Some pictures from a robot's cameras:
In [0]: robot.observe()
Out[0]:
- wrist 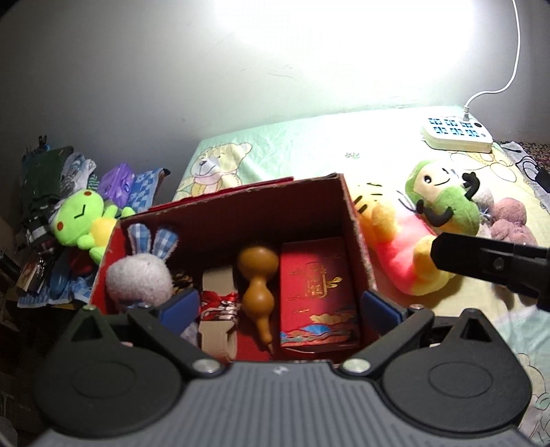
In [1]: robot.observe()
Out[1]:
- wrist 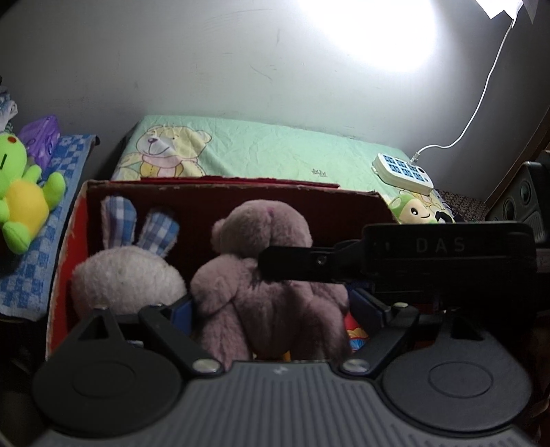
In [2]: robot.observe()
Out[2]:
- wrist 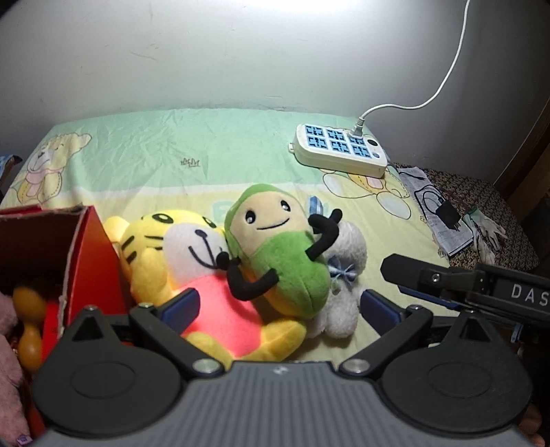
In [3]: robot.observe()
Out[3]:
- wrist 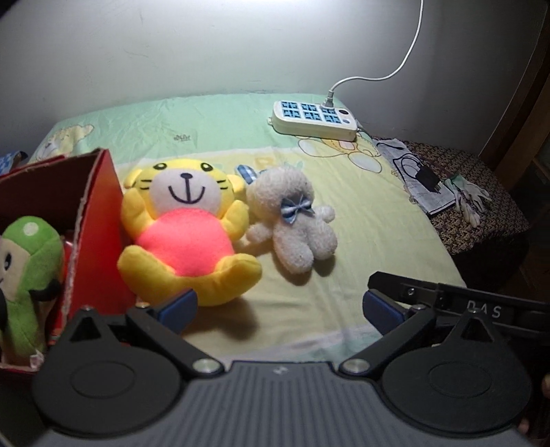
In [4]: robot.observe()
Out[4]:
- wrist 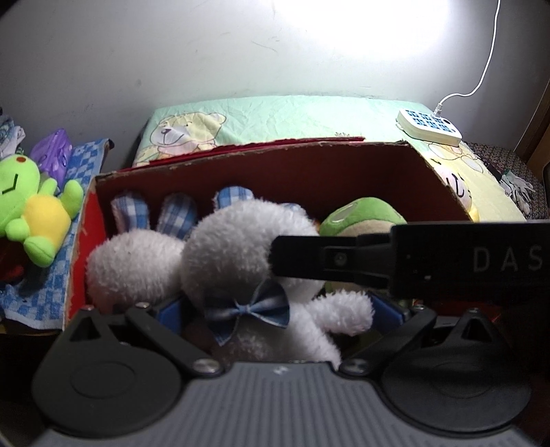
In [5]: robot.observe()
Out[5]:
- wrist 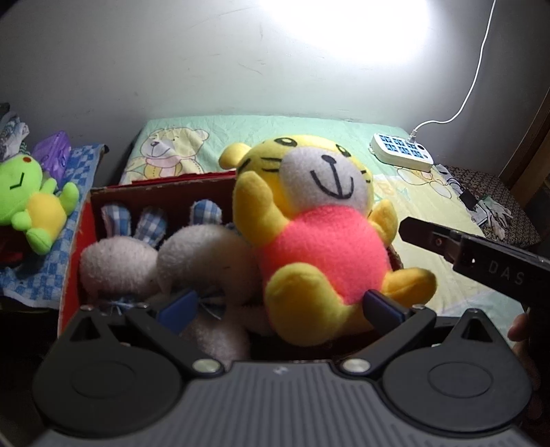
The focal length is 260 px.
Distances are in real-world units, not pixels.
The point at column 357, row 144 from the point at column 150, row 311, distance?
24.4 inches
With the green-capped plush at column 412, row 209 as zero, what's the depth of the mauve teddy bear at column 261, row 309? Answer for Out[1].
-9.1 inches
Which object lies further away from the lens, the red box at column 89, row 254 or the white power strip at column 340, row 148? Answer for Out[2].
The white power strip
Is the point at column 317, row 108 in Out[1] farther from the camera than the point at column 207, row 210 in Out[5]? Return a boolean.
True
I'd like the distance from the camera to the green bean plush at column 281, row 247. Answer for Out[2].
7.7 inches
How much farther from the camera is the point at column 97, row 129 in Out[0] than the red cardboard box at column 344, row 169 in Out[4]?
14.5 inches
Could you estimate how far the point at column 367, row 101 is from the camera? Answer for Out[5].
25.7 inches
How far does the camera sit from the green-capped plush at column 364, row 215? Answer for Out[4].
6.7 inches
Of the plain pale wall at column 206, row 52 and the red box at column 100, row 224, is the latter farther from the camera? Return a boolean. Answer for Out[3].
False
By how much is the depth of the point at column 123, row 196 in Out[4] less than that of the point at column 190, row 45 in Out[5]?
10.6 inches
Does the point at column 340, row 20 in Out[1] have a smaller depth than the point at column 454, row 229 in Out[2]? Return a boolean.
True
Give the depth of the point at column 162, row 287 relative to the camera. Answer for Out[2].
6.1 inches
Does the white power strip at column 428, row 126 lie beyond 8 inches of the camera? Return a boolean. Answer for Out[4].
True
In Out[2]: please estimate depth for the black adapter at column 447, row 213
23.2 inches
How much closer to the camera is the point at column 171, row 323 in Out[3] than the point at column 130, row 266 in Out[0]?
5.2 inches
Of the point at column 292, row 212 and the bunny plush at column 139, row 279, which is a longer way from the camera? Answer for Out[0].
The point at column 292, row 212
